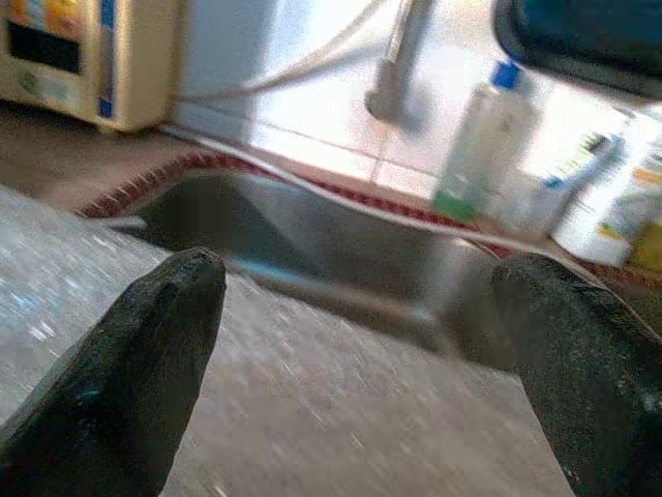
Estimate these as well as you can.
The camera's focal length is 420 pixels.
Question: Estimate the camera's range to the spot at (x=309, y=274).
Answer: 55.9 cm

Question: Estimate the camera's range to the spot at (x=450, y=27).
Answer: 51.3 cm

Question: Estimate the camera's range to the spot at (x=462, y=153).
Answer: 52.2 cm

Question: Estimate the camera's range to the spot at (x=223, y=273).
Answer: 9.7 cm

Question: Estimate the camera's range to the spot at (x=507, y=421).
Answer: 19.4 cm

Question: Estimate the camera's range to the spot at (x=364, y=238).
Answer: 53.4 cm

